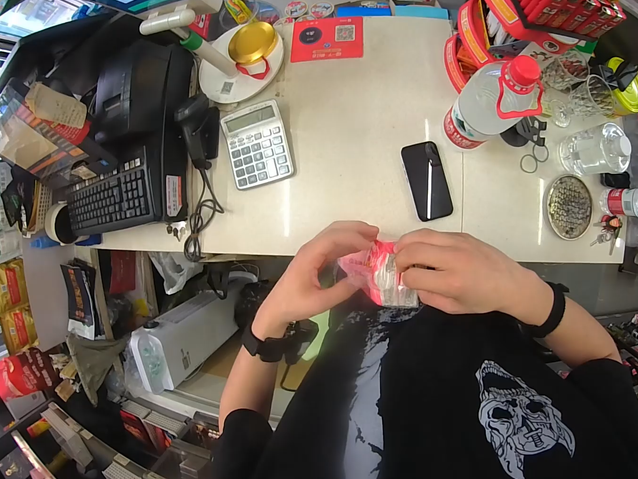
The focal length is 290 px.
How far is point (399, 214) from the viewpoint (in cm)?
55.7

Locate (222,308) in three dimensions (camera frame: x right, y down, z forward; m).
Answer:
(-0.433, 0.299, 1.227)

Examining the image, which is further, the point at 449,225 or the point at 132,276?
the point at 132,276

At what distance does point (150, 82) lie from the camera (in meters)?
0.479

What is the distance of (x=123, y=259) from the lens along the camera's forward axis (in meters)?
0.993

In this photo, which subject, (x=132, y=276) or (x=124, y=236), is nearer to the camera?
(x=124, y=236)

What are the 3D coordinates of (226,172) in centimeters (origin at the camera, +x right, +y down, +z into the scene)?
(-21.0, -15.1, 62.6)

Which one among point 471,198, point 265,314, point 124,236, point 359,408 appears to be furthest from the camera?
point 124,236

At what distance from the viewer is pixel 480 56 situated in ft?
1.153

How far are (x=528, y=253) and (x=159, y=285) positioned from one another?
1318mm

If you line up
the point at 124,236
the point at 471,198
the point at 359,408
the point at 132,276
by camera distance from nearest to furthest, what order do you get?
the point at 359,408
the point at 471,198
the point at 124,236
the point at 132,276

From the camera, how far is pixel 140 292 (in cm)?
107.8

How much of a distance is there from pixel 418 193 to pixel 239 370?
17.45 inches

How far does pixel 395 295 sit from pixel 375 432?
156mm

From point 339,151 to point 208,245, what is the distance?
366 millimetres

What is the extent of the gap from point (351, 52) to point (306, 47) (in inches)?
4.23

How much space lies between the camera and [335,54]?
54.7 centimetres

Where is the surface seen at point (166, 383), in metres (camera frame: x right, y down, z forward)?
(-0.532, 0.477, 0.806)

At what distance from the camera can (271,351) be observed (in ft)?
1.134

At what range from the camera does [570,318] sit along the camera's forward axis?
8.93 inches

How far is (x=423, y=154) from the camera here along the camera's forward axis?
20.97 inches

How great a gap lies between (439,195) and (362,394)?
419mm

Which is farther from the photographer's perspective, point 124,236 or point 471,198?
point 124,236
